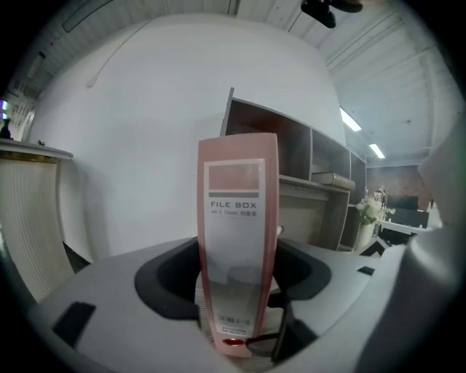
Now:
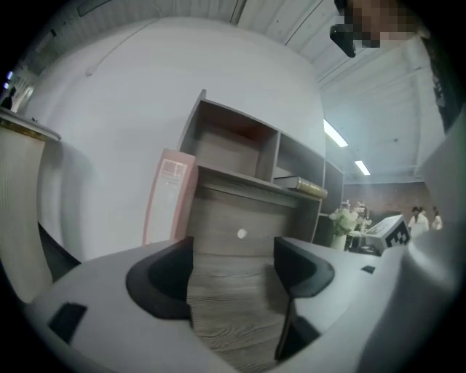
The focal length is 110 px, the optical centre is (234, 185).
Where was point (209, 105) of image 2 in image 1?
[239, 104]
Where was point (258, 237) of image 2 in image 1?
[292, 232]
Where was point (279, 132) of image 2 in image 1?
[310, 128]
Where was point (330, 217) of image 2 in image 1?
[356, 207]
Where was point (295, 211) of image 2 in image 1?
[326, 204]
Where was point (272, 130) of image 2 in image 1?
[303, 126]
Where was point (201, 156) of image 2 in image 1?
hidden
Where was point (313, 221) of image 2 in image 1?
[343, 213]
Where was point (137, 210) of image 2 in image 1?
[173, 219]
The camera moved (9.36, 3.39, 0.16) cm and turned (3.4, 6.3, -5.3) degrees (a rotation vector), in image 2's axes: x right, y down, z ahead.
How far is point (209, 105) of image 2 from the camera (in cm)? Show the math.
Match in image 1: (239, 104)
Lens distortion: too large to triangulate
Depth by eye ≈ 31.8 cm
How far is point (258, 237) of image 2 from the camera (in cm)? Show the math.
Match in image 1: (292, 232)
Lens distortion: too large to triangulate
Depth by eye ≈ 49.3 cm
